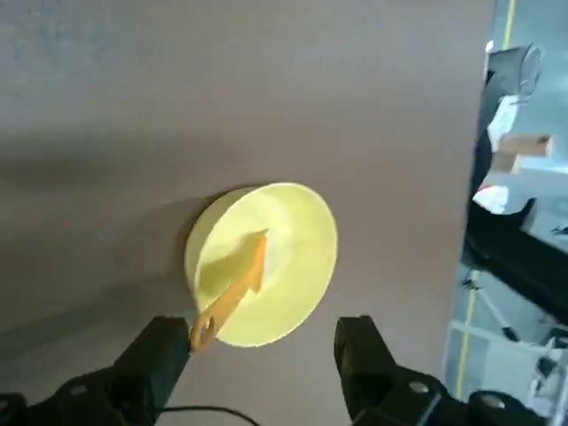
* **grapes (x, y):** not found
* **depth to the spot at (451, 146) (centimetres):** 44.1
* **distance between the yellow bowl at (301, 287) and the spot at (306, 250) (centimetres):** 3.1
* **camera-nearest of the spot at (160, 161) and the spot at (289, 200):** spot at (160, 161)
